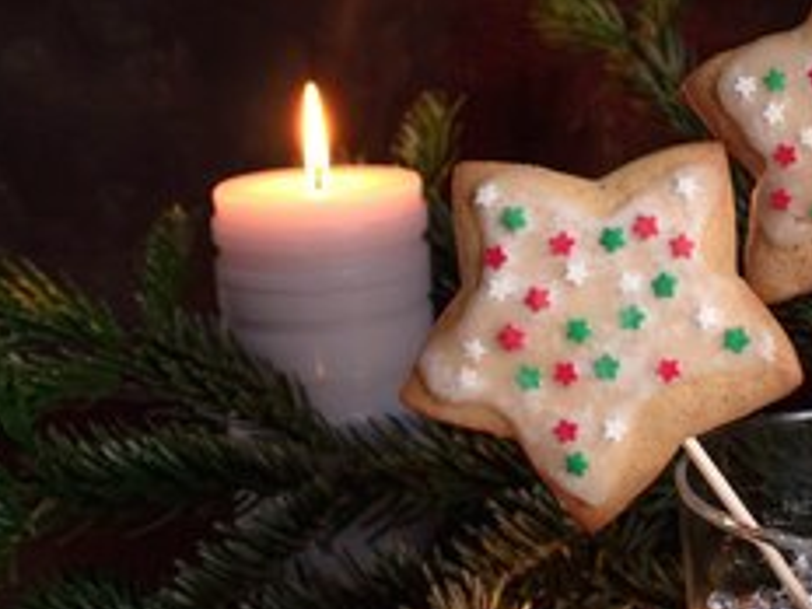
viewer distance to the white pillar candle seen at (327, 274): 77 cm
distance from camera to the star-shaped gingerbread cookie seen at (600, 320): 60 cm
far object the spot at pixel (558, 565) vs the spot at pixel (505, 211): the spot at pixel (558, 565)
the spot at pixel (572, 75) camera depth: 91 cm
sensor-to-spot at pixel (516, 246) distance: 61 cm
